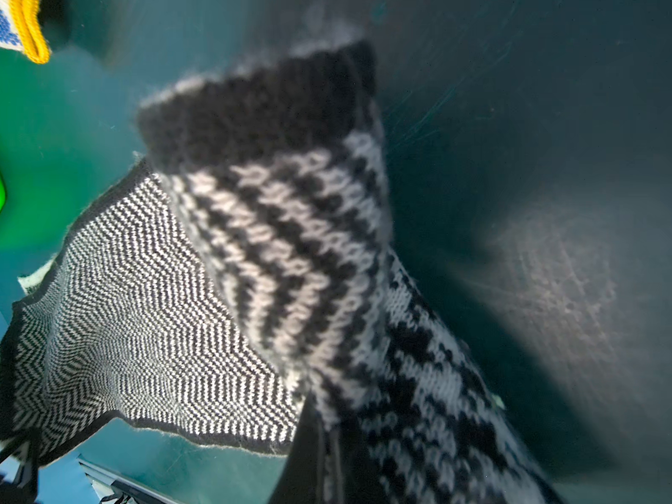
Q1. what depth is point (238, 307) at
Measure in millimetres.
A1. The depth is 78mm.

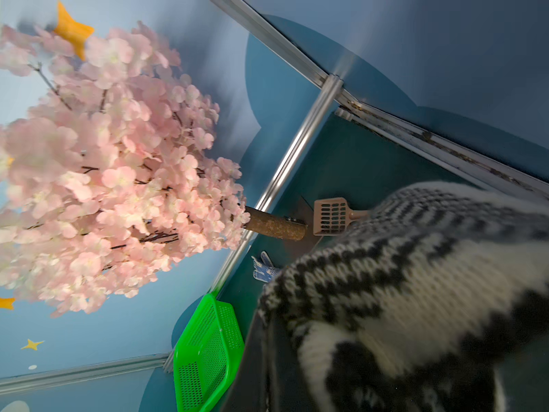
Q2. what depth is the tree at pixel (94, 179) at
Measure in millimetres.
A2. The depth is 301mm.

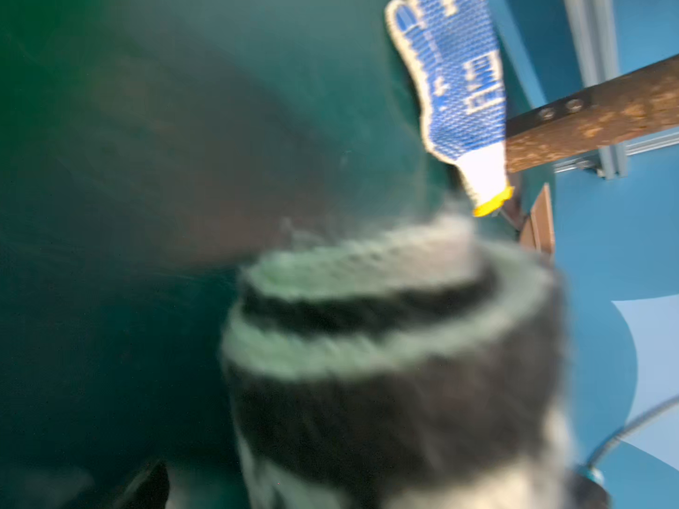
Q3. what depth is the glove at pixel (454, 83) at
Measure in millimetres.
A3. The depth is 231mm.

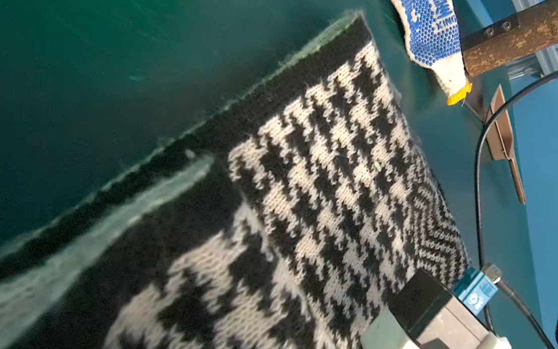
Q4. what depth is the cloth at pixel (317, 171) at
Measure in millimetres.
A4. The depth is 180mm.

